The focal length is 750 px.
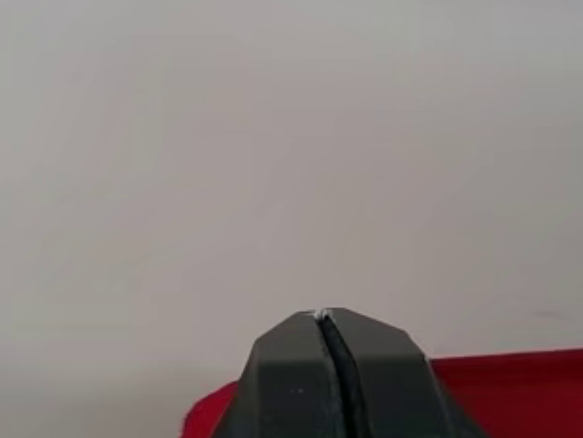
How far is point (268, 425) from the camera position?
0.065 meters

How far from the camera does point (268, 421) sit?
6.5 cm

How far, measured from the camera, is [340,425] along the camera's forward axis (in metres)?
0.066

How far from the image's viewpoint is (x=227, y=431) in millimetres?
67
